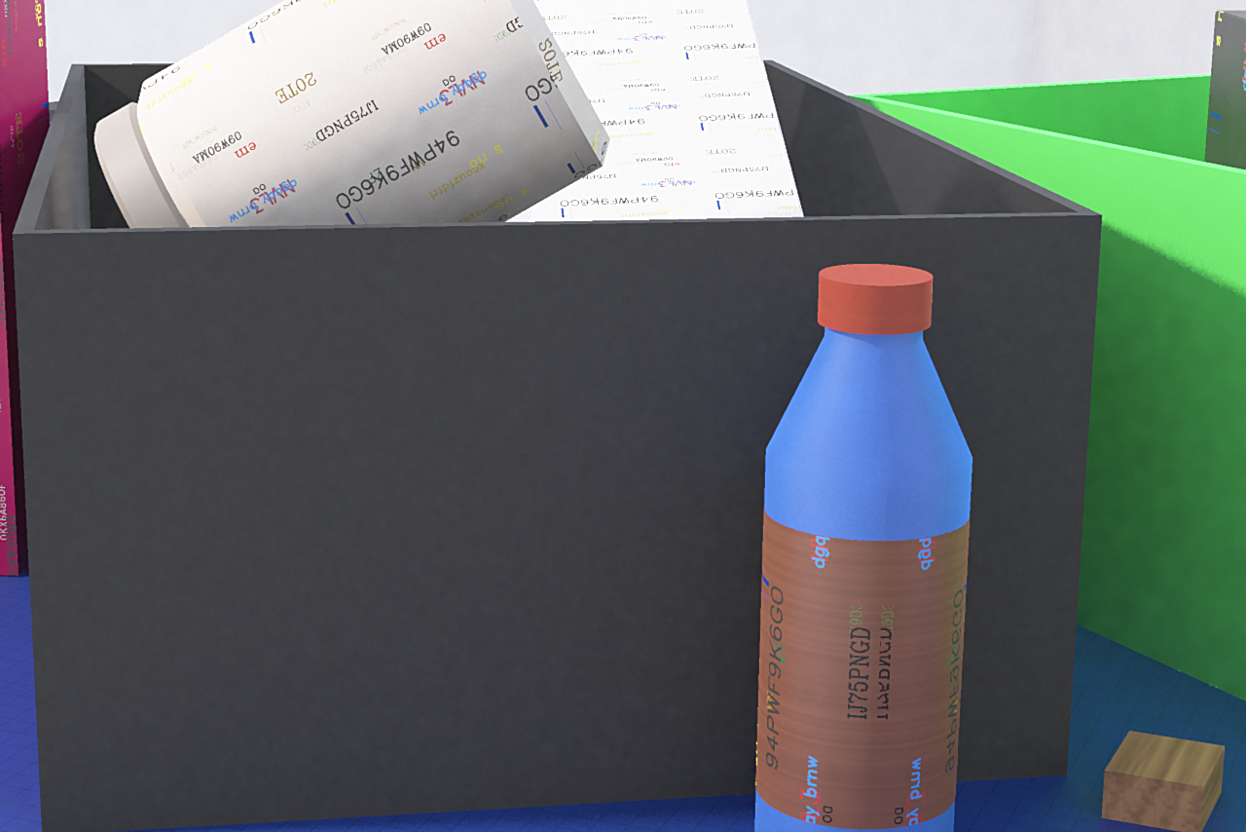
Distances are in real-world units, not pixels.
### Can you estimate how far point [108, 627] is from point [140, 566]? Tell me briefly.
The distance is about 20mm.

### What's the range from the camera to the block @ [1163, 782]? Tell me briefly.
I'd say 696mm.

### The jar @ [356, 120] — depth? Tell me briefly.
It's roughly 690mm from the lens.

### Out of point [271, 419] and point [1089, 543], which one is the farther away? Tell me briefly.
Point [1089, 543] is the more distant one.

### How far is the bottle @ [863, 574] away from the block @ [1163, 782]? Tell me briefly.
About 123mm, straight-line.

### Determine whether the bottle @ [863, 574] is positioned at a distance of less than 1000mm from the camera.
Yes

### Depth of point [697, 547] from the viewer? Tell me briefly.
Looks like 697mm.

